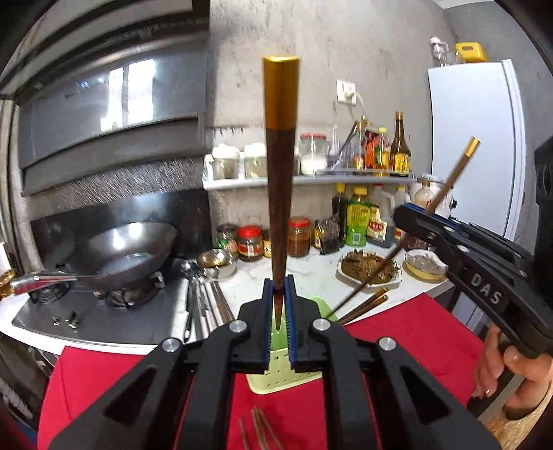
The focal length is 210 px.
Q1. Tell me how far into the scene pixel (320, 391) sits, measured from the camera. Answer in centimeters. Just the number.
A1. 28.4

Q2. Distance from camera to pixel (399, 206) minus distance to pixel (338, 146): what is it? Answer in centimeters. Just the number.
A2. -50.2

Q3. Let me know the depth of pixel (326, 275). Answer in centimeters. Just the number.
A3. 64.2

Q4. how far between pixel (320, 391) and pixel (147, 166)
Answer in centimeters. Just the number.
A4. 77.0

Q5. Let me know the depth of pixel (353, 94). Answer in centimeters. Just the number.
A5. 66.9

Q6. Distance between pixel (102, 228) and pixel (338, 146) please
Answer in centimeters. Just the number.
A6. 90.0

